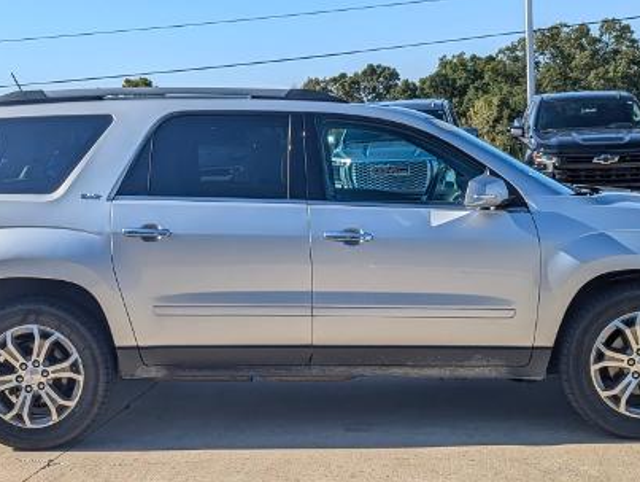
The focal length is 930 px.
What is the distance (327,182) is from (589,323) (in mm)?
1569

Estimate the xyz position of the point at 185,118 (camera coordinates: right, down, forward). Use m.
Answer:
(-0.75, -0.68, 5.16)

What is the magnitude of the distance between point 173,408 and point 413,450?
1.68 meters

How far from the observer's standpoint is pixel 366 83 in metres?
49.9

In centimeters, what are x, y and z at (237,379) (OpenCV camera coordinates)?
(-45, 75, 510)

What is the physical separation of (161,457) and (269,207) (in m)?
1.43

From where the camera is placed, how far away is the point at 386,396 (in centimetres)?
598

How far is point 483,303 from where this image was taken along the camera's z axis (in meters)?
4.92

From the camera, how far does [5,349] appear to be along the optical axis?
5.03 meters

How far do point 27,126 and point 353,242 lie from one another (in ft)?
6.43

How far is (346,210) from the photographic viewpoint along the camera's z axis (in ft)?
16.3

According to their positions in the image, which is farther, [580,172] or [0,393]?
[580,172]

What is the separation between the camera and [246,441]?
204 inches

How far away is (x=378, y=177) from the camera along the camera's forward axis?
5242mm

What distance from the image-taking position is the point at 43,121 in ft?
17.2

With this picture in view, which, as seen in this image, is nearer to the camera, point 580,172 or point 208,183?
point 208,183

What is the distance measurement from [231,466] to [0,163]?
6.89ft

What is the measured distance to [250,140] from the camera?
5.13 metres

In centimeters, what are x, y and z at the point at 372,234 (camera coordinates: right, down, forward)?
(27, -3, 489)

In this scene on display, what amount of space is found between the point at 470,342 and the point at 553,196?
91cm
